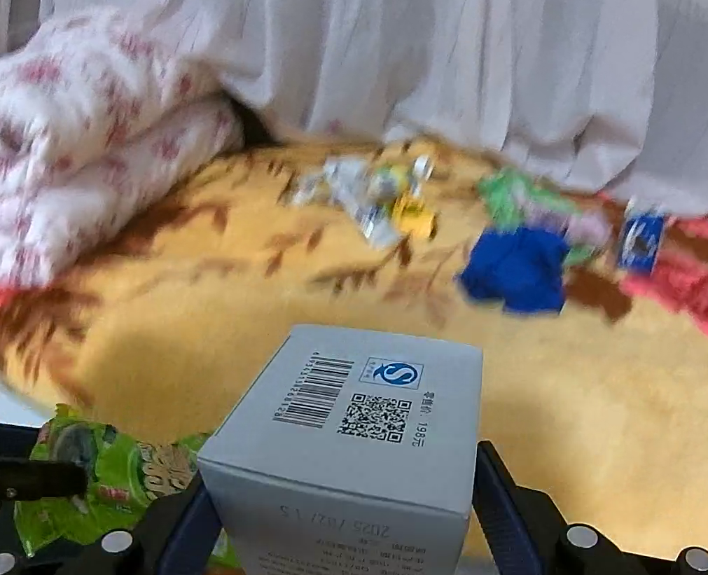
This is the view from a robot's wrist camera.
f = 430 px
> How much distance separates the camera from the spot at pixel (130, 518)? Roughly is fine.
~15 centimetres
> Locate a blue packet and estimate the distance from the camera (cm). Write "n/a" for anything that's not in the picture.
(642, 240), 41 centimetres
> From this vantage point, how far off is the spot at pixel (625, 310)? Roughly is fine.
~38 centimetres
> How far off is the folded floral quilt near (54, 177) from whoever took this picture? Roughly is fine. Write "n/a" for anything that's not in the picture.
~42 centimetres
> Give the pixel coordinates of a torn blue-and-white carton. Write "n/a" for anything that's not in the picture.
n/a
